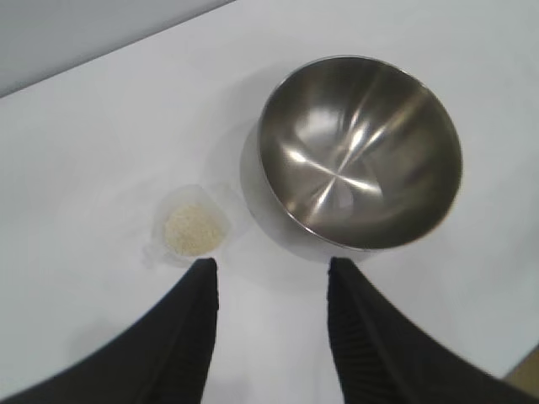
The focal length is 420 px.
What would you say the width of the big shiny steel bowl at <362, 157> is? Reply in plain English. The big shiny steel bowl at <362, 157> is roughly 8.3 inches across.
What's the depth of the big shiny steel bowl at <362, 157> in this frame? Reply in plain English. The z-distance from the camera to the big shiny steel bowl at <362, 157> is 20.0 inches.
